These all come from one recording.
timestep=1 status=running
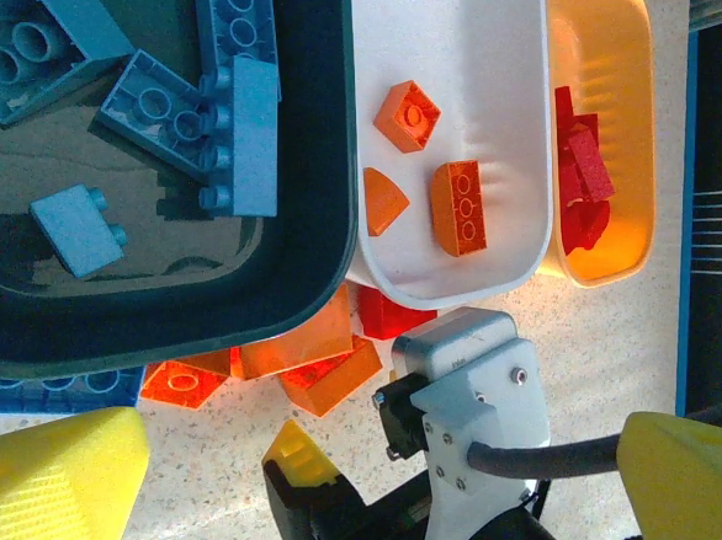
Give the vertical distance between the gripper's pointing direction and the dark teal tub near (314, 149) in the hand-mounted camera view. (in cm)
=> Approximately 1.5 cm up.
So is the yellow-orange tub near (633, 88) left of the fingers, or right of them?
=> Confirmed: right.
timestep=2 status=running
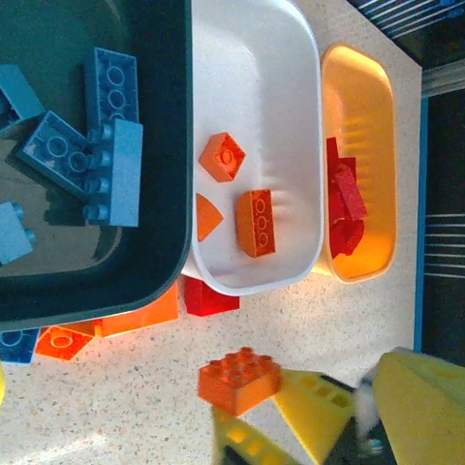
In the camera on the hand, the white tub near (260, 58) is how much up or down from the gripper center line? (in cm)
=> Move 5.7 cm up.
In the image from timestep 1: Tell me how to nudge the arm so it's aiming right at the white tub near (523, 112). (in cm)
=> Move 9.5 cm right and 1.4 cm up to align with the white tub near (523, 112).
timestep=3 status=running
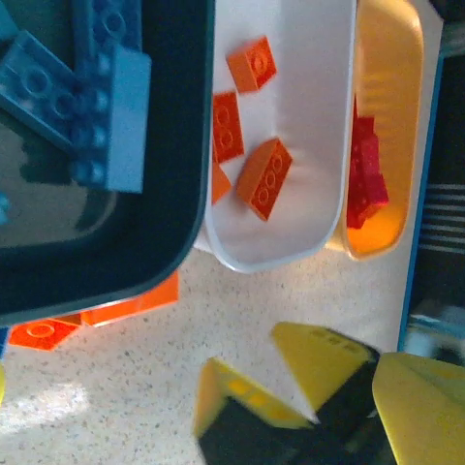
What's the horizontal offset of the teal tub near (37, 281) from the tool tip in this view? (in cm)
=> Probably 7.1 cm left.
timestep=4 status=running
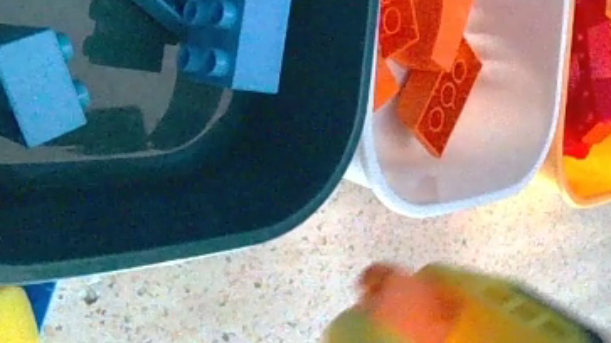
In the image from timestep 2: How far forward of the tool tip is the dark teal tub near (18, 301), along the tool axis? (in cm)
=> 10.5 cm from the fingertips.
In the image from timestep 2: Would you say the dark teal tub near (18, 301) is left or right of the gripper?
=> Left.
